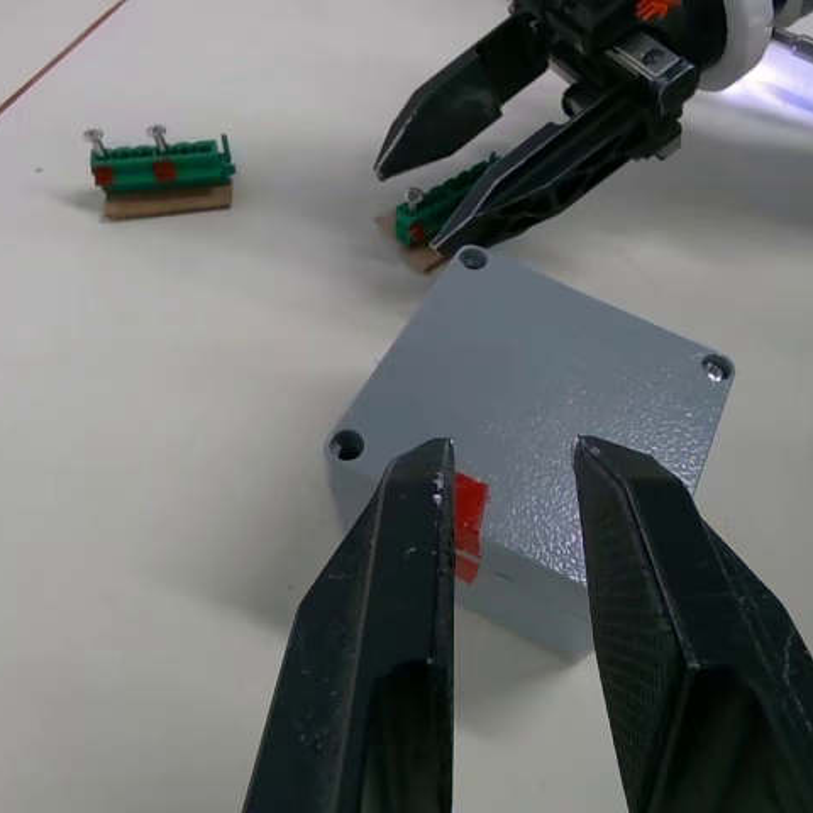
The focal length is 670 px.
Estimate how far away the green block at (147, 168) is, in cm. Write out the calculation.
True span ≈ 4.8 cm
Edge pixels: (93, 174), (231, 159)
Span in the image = √((231 − 93)² + (174 − 159)²) = 139 px
Distance from the camera = focal length × true span / span in the image = 670 × 4.8 / 139 = 23.1 cm
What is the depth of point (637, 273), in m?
0.252
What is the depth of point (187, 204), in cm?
24.6
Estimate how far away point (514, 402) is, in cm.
16.0
